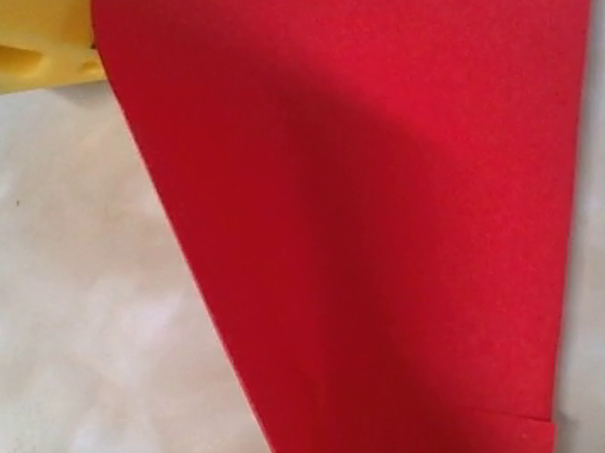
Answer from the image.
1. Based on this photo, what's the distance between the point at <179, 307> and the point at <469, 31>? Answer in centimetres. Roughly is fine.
7 centimeters
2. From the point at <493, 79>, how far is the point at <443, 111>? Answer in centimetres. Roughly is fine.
1 centimeter
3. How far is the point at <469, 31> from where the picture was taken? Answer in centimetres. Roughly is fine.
12 centimeters
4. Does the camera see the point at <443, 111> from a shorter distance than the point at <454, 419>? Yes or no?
No
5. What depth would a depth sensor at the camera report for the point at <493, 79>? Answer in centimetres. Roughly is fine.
12 centimeters
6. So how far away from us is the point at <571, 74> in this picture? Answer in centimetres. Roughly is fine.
12 centimeters
